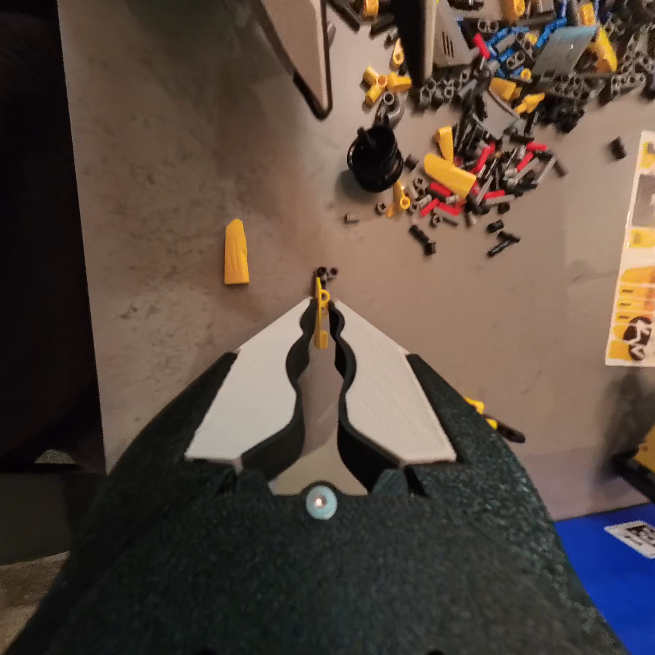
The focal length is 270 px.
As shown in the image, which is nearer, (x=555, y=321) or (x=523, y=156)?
(x=523, y=156)

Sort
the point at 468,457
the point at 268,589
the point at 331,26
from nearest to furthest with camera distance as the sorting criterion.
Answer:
the point at 268,589 < the point at 468,457 < the point at 331,26

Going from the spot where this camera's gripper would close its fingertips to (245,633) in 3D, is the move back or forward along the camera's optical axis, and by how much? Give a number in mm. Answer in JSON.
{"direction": "back", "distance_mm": 115}

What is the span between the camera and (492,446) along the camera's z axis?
0.066 meters

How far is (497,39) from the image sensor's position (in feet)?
0.625

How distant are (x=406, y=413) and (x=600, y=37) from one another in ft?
0.998

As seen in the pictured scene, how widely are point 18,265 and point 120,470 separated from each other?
0.554ft

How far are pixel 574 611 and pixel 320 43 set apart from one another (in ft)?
0.478

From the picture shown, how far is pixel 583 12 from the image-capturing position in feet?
0.642

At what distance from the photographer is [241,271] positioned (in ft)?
0.572

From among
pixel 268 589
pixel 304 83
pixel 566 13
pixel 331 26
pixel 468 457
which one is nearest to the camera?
pixel 268 589

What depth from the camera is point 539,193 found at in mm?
213

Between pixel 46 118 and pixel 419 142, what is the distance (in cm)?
22.6

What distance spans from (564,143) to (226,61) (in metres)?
0.249

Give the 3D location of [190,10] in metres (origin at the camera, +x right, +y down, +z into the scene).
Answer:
(-0.081, -0.186, 0.161)

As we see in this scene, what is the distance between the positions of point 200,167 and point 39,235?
0.098 meters

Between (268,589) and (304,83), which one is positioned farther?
(304,83)

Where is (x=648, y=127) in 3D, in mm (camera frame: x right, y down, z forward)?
(261, -162, 223)

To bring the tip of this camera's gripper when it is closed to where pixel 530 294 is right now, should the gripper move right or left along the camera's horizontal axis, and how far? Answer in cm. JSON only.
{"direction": "right", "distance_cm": 16.3}

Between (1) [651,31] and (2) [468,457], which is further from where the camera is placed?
(1) [651,31]

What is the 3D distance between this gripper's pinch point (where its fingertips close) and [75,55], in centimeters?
19.7

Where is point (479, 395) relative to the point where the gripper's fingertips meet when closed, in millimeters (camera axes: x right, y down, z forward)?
(122, 69, 69)

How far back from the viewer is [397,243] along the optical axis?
198 millimetres

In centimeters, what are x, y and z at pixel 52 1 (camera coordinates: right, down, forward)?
(-15.3, -18.2, 15.3)

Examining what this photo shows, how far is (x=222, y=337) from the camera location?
183 mm

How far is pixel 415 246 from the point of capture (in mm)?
200

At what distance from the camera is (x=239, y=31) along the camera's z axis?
0.548 ft
